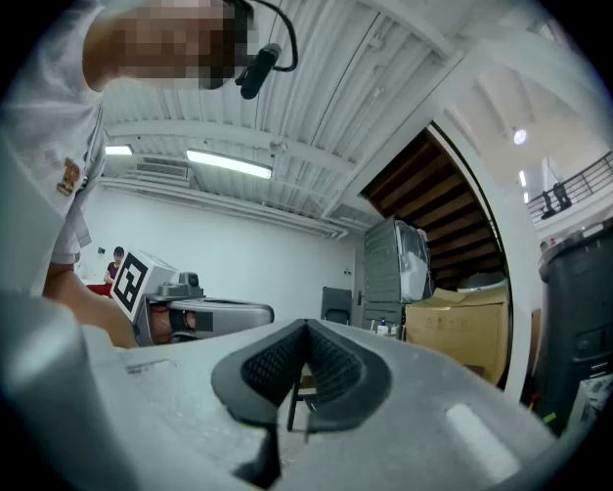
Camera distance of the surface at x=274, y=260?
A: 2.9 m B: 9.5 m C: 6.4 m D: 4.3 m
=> A
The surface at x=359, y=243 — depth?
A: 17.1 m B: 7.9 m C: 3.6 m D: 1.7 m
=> C
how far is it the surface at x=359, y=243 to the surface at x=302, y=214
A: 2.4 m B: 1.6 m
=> B
